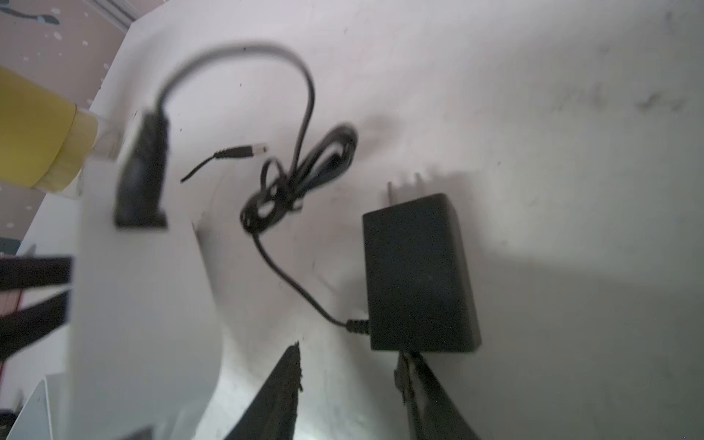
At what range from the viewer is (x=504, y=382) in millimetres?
88

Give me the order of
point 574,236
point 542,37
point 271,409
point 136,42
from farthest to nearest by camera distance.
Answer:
point 136,42 > point 542,37 > point 574,236 > point 271,409

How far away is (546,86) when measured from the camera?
0.107m

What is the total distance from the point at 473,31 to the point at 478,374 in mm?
153

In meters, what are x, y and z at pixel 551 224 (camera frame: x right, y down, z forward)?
(0.076, 0.003, 0.093)

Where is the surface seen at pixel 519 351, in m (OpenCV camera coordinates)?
(0.060, 0.045, 0.088)

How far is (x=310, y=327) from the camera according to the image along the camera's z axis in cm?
12.7

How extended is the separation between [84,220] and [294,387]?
7.4 centimetres

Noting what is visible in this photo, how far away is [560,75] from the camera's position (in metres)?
0.106

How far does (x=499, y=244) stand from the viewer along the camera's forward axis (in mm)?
99

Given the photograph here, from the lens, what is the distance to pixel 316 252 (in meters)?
0.138

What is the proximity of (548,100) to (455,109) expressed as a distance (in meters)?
0.037

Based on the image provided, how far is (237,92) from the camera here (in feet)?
0.739

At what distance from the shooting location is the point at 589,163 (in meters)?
0.093

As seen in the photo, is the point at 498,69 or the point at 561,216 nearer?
the point at 561,216

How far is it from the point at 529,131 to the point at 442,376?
101 millimetres

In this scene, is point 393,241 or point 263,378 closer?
point 393,241

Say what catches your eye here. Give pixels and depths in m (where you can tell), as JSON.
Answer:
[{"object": "black adapter", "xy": [419, 267], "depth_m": 0.086}, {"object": "thin plug", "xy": [251, 149]}]
